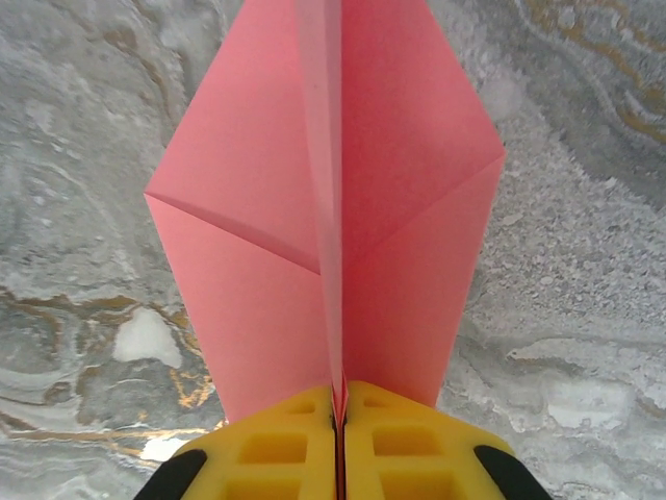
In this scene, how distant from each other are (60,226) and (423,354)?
11.4 cm

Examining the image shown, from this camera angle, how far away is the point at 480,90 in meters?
0.116

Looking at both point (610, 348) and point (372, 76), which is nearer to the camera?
point (372, 76)

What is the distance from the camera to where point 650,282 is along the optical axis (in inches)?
4.57

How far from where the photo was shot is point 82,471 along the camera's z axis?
12.7 cm

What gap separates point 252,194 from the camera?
0.098 metres

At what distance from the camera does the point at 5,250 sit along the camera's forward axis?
125mm

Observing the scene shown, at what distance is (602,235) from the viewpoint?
11.6 cm

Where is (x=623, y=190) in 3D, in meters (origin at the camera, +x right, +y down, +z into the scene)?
(0.083, -0.017, 0.115)

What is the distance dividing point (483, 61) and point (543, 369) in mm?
91

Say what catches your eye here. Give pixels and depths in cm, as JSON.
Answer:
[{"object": "paper plane", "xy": [343, 199], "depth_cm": 9.7}]

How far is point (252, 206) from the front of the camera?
0.098 m

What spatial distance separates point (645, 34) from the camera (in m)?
0.113

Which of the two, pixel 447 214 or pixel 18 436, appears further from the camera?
pixel 18 436

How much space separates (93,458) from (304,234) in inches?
4.00

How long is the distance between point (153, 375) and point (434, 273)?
0.090 m

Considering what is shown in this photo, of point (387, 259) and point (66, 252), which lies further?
point (66, 252)

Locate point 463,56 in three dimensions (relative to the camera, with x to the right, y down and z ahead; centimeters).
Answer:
(3.7, -5.6, 11.6)
